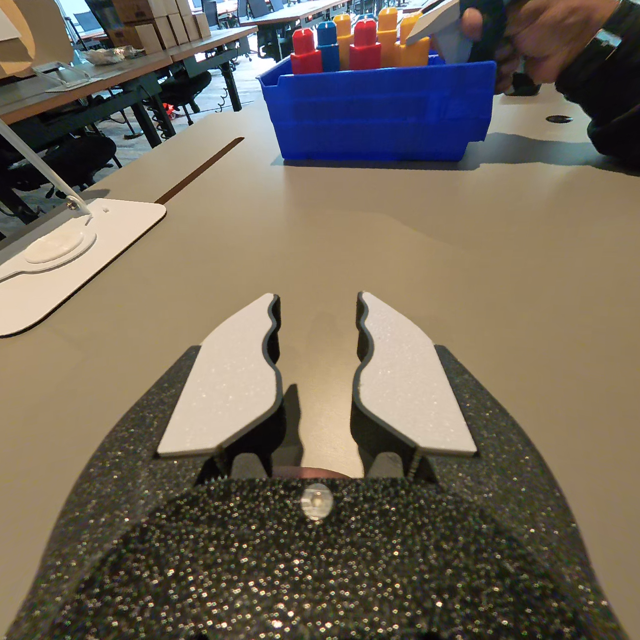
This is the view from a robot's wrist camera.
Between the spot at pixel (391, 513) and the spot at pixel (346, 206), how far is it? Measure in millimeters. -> about 329 millimeters
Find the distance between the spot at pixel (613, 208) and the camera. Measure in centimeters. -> about 27.3 centimeters
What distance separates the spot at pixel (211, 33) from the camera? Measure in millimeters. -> about 2301 millimeters
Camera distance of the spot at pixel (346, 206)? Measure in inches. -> about 12.9 inches
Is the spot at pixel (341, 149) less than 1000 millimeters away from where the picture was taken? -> yes
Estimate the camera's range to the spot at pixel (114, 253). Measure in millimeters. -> about 307 millimeters
